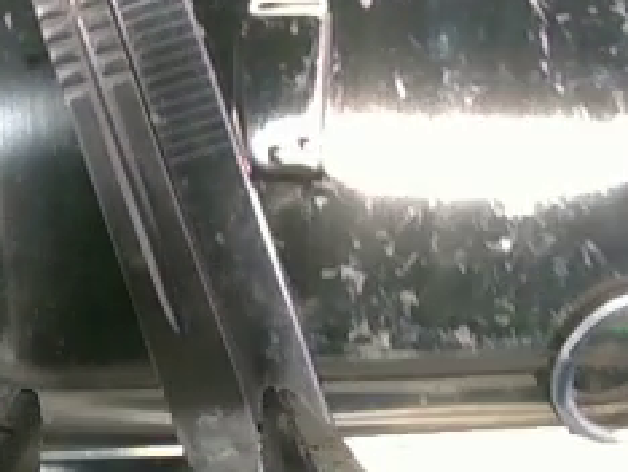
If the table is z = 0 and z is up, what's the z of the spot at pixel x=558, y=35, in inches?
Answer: 0.0
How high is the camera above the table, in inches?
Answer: 5.3
